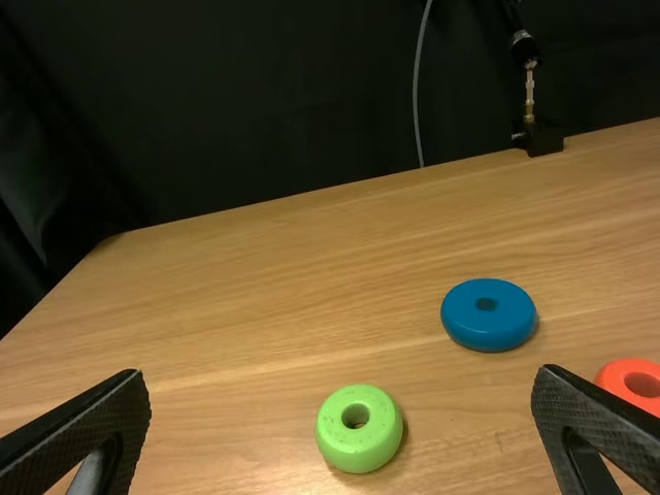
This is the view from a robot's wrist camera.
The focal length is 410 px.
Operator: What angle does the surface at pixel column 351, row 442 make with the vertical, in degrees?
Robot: 86
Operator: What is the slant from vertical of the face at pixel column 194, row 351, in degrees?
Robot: 90
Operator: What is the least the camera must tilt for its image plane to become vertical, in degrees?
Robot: 29
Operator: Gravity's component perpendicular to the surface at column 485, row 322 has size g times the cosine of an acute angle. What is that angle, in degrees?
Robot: 3
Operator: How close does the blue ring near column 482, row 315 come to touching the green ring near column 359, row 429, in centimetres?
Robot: 7.1
